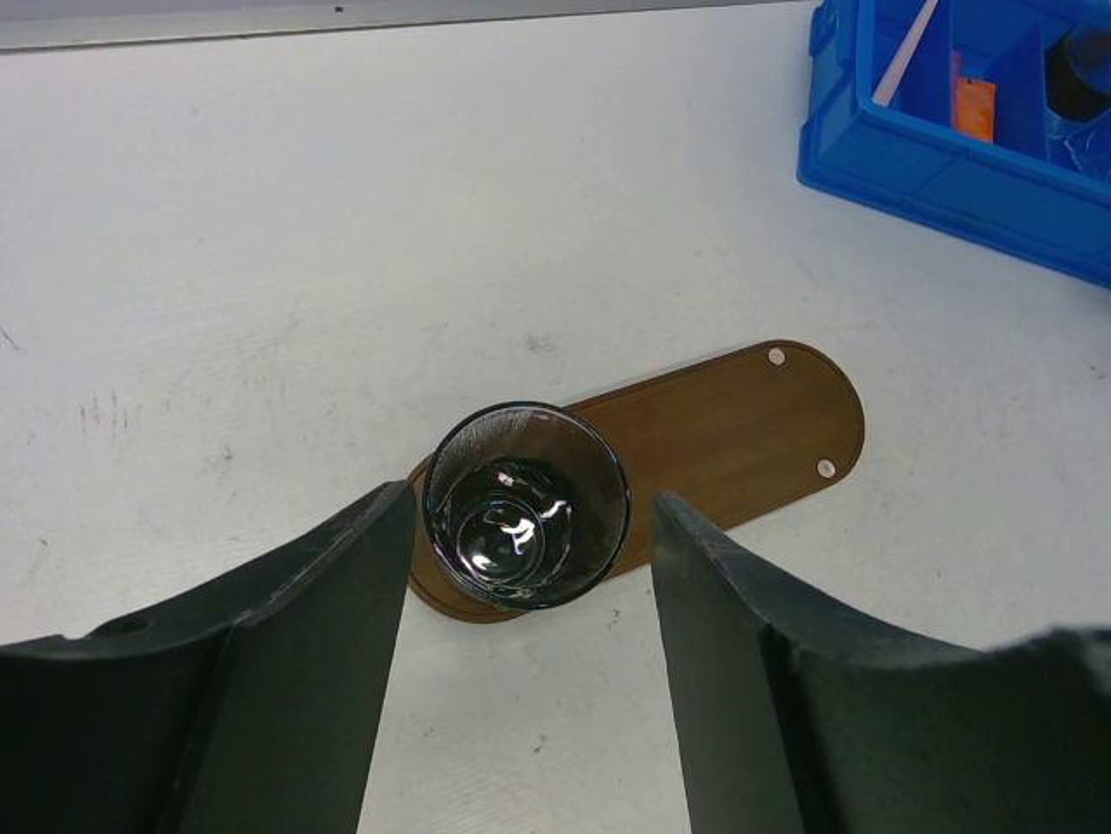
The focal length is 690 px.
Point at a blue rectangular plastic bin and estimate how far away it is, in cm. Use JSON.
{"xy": [896, 157], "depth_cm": 48.1}
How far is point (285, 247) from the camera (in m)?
0.419
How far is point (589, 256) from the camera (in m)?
0.464
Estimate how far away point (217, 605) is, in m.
0.082
